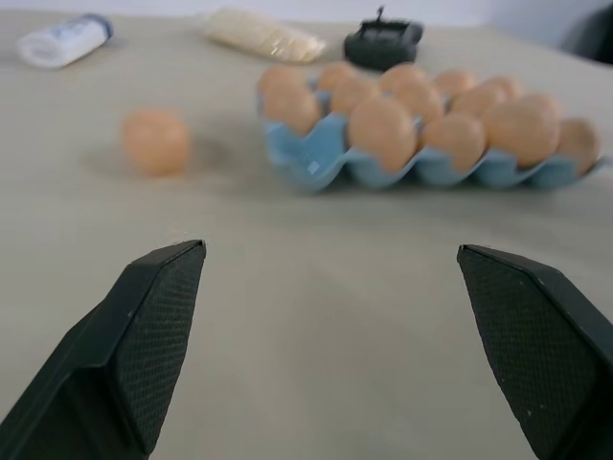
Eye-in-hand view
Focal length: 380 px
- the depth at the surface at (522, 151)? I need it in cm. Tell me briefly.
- The range from the camera to the surface at (522, 151) is 24.0 centimeters.
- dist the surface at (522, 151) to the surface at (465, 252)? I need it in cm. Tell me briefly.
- The real-world distance between the surface at (522, 151) and the surface at (465, 252) is approximately 18.0 centimeters.
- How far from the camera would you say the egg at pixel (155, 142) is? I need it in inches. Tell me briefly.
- The egg at pixel (155, 142) lies at roughly 8.6 inches from the camera.
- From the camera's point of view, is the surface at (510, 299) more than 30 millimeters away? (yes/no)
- yes
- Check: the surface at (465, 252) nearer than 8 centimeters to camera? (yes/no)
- no
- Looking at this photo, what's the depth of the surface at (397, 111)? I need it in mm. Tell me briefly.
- The camera sees the surface at (397, 111) at a depth of 229 millimeters.
